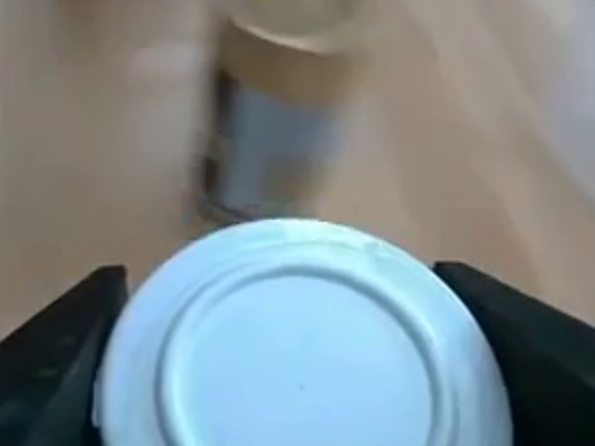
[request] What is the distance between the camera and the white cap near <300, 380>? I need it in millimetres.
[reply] 85 millimetres
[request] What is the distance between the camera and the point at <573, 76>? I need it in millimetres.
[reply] 448 millimetres
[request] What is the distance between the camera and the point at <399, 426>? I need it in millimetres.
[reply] 84 millimetres
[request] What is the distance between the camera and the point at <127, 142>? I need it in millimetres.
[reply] 356 millimetres
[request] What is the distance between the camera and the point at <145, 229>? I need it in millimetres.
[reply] 327 millimetres
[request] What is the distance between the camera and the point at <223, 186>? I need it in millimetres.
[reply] 315 millimetres
